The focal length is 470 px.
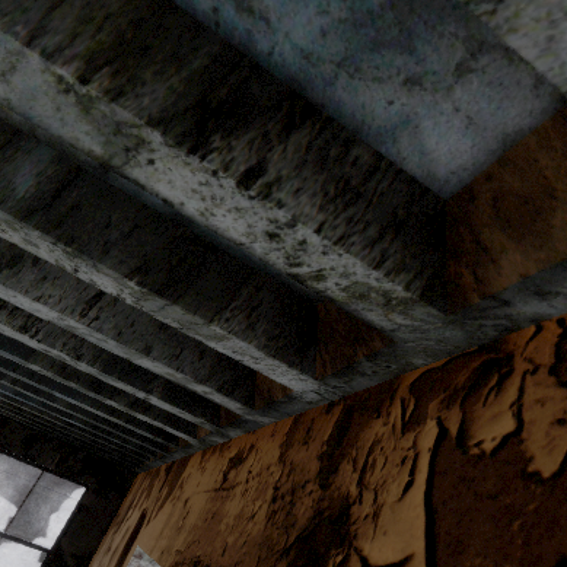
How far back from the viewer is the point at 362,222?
0.75 metres

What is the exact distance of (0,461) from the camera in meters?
14.0

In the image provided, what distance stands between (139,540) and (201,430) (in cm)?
130

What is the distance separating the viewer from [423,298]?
0.75 metres

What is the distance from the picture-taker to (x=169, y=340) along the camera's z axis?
5.32ft

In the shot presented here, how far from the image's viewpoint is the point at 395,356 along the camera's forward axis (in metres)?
0.94

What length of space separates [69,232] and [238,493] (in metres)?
1.05

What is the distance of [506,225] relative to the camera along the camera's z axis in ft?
2.16

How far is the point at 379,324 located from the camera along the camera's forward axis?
86 centimetres

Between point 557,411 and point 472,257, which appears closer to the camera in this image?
point 557,411

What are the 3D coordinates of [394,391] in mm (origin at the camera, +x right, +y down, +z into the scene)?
(246, 240, 984)

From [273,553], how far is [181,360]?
728 mm

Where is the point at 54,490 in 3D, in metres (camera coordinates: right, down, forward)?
(-6.72, 6.23, 14.16)

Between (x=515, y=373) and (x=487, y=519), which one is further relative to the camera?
(x=515, y=373)

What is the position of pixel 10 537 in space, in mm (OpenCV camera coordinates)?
(-3133, 2974, 5531)

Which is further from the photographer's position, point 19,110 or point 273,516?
point 273,516

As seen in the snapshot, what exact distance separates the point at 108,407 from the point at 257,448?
156 cm

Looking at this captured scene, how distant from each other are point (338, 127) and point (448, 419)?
1.68 ft

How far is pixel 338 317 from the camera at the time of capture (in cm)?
112

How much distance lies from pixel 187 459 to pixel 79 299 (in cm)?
187

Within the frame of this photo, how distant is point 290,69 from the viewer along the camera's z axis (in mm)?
722

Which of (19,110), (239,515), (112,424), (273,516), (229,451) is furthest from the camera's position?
(112,424)

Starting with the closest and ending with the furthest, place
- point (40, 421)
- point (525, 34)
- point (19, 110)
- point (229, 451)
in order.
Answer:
point (525, 34)
point (19, 110)
point (229, 451)
point (40, 421)
